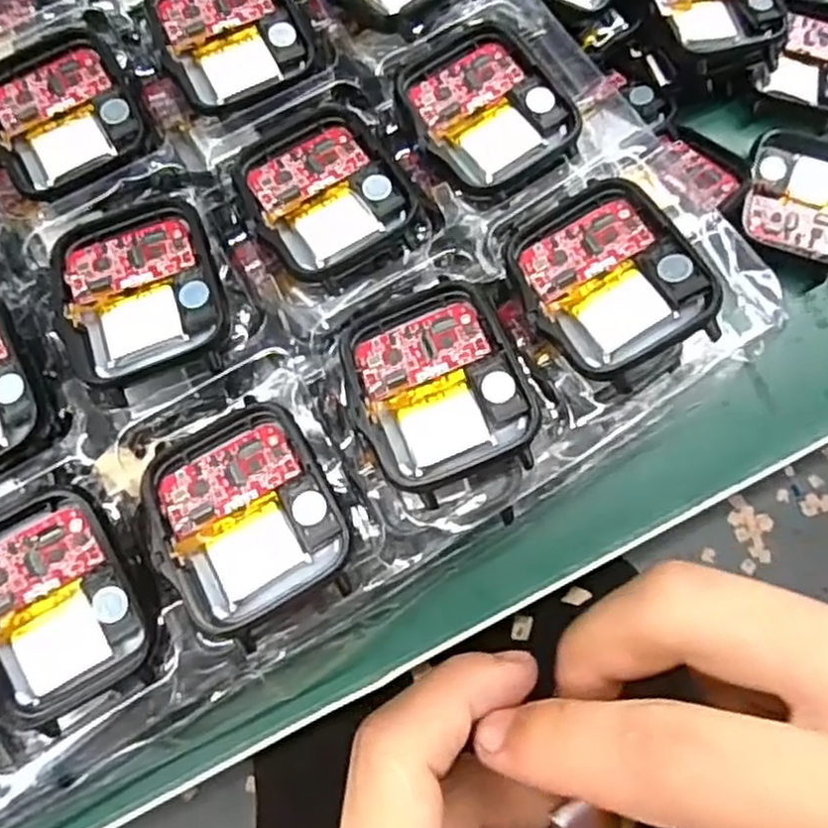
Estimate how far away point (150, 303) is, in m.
0.171
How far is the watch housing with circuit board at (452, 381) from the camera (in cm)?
16.6
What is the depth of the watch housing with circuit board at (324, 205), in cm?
18.5
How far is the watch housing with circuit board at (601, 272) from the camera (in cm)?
17.0
